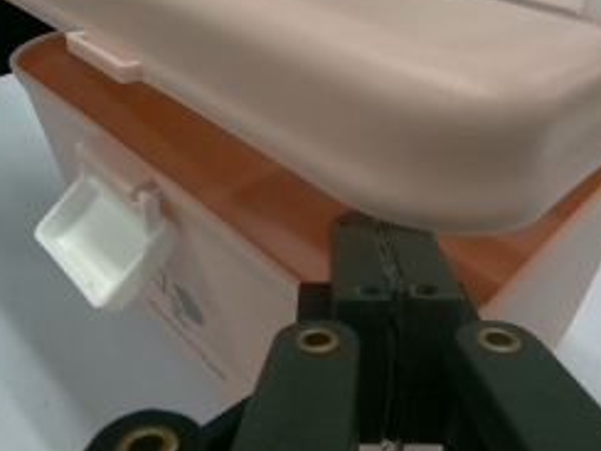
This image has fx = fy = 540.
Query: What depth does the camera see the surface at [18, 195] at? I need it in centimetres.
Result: 36.0 cm.
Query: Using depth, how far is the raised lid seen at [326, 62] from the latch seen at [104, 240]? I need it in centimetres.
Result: 10.9 cm.
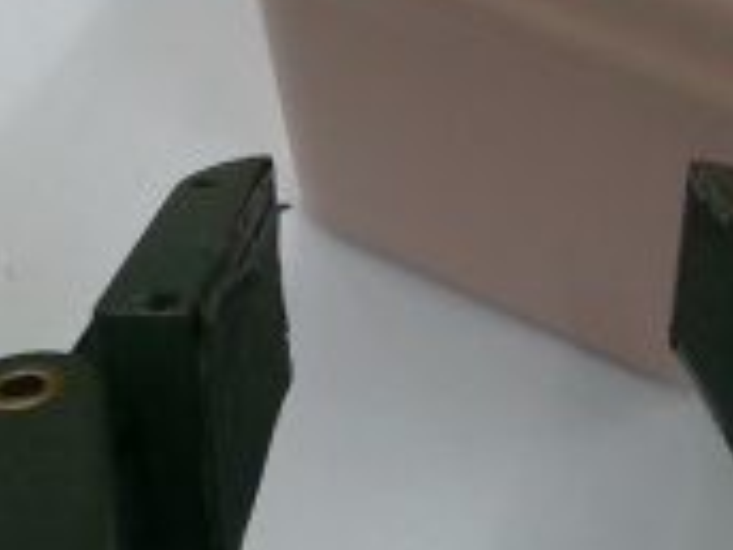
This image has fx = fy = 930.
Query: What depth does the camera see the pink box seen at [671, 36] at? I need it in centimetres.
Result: 15.1 cm.
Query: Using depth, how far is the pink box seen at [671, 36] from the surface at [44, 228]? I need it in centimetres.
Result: 21.5 cm.
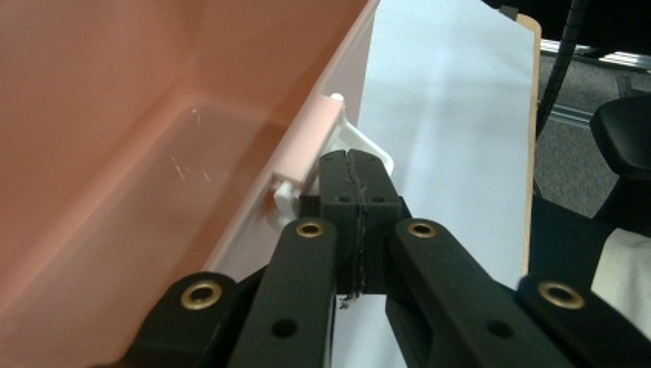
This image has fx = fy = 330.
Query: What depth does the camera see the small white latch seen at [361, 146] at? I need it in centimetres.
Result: 10.7 cm.
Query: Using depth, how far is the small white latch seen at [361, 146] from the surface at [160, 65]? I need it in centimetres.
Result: 20.4 cm.
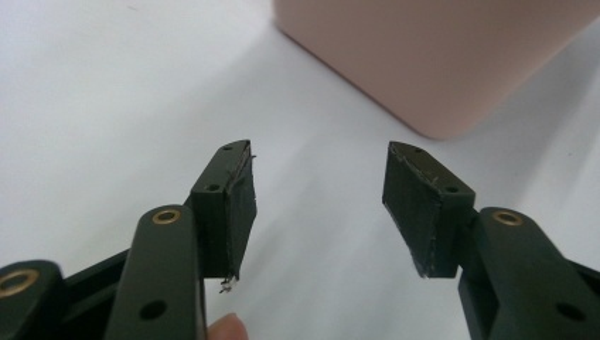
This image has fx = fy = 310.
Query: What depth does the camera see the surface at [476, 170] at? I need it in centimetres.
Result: 17.6 cm.
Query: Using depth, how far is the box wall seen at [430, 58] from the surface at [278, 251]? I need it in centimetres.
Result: 11.5 cm.
